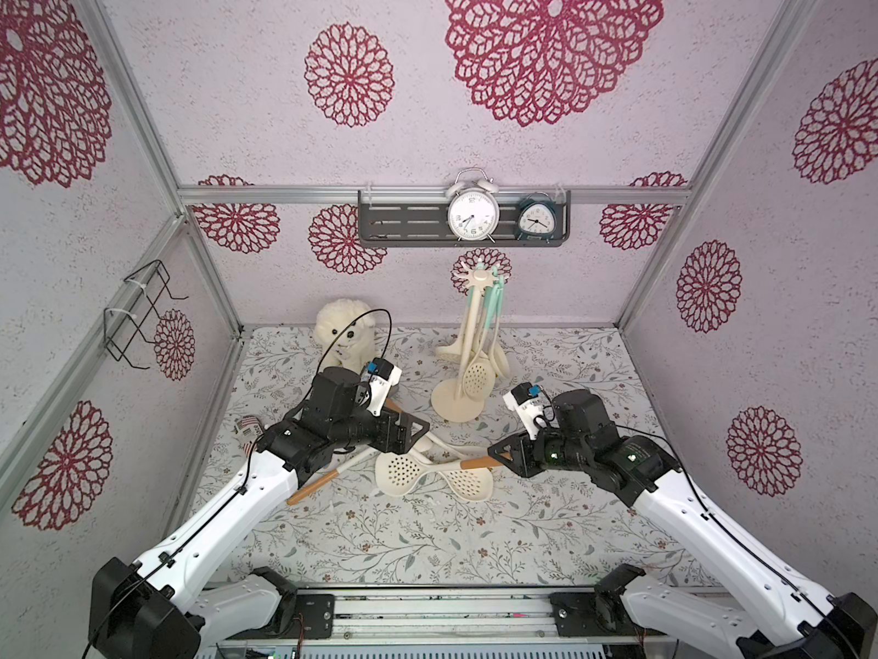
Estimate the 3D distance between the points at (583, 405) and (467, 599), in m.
0.475
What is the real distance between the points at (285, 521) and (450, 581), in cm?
36.4
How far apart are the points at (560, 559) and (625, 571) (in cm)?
15.6
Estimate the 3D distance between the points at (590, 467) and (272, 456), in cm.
42.4
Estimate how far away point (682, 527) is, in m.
0.478
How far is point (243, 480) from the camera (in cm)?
48.9
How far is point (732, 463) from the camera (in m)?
0.868
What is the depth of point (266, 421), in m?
1.033
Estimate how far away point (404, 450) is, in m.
0.654
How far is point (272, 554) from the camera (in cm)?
82.7
